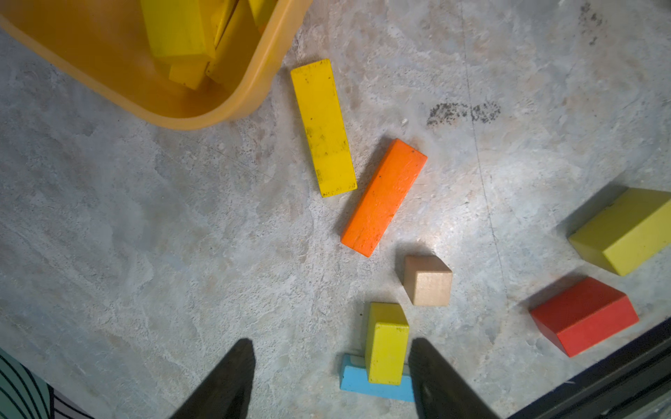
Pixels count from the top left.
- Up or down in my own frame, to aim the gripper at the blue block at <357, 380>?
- Down
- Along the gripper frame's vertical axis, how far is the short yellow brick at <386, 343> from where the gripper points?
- Down by 93 mm
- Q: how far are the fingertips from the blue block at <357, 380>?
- 164 mm
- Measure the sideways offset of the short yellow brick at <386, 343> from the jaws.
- Right by 46 mm
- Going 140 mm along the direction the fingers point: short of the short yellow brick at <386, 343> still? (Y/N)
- N
